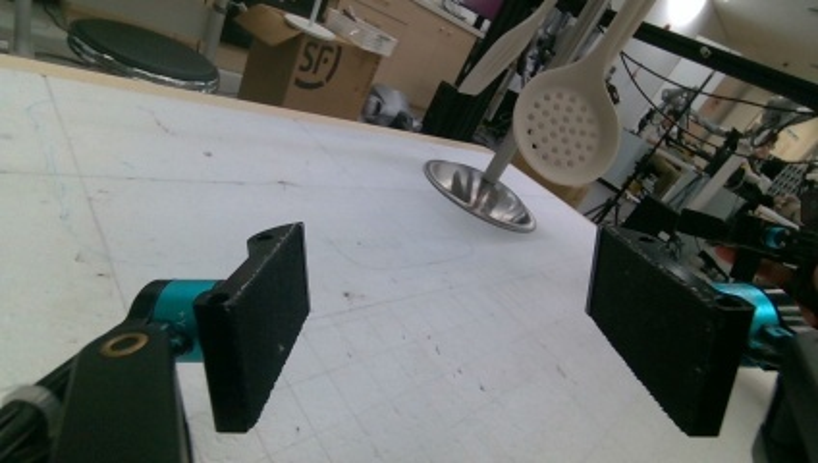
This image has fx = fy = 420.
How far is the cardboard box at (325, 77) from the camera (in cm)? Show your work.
Actual size ~ 55.0 cm
Endpoints: (249, 50), (367, 92)
Size in the image = sqrt((367 - 249)**2 + (92 - 50)**2) = 125 px
Distance from the camera = focal length * actual size / size in the image = 420 * 55.0 / 125 = 184.8 cm
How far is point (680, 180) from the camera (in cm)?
361.5
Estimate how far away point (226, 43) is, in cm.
219.2
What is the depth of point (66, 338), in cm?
15.0
